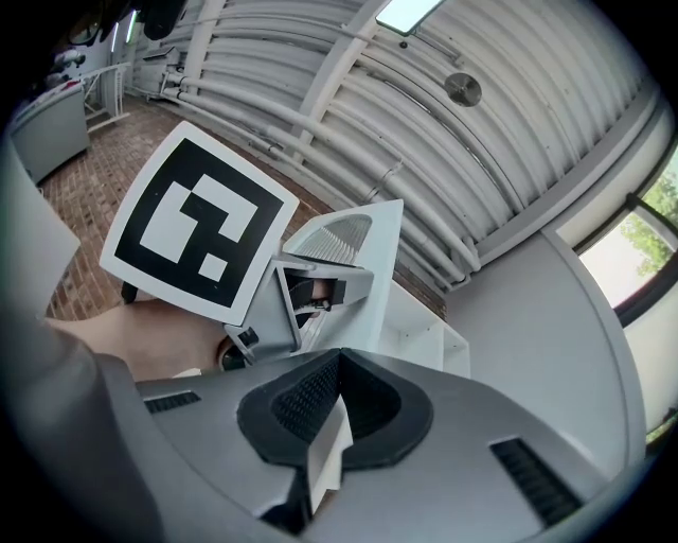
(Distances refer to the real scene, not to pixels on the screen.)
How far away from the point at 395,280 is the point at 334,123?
138.4 centimetres

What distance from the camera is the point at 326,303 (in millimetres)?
130

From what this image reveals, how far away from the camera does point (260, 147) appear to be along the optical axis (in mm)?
1133

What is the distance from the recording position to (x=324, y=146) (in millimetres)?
1182

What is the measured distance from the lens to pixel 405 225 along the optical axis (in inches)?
40.53

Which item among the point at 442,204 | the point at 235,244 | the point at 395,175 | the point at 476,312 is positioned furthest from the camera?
the point at 442,204

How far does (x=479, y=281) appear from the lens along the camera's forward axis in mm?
1143

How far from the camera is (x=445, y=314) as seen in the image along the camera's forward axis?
1282 mm

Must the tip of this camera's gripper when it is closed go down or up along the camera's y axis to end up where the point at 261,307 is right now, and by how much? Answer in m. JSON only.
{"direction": "up", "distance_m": 0.033}

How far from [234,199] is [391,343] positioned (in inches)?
33.71

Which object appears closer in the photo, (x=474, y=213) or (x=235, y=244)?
(x=235, y=244)

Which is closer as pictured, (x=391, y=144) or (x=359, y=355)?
(x=359, y=355)

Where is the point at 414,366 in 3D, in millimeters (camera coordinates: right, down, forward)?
(34, 43, 61)

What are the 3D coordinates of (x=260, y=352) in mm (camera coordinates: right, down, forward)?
(-49, 51, 87)

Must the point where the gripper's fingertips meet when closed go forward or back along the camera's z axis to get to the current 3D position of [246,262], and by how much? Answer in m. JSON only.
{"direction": "back", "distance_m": 0.034}

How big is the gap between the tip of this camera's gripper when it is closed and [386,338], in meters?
0.743

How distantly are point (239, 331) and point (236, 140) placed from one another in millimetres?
1855

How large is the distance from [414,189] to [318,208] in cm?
83.6

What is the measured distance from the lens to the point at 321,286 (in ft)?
0.409

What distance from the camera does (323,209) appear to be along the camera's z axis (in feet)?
3.719

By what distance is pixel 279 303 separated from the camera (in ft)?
0.296

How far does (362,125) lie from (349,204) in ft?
2.236

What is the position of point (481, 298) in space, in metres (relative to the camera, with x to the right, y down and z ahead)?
(1.160, 0.229, 1.041)

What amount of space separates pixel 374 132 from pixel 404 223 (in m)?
0.779

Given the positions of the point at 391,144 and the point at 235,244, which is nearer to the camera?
the point at 235,244

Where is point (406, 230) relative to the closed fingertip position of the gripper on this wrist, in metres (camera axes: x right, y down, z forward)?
(0.473, -0.330, 0.940)

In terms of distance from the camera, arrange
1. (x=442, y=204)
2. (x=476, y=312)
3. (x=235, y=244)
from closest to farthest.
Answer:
(x=235, y=244) < (x=476, y=312) < (x=442, y=204)
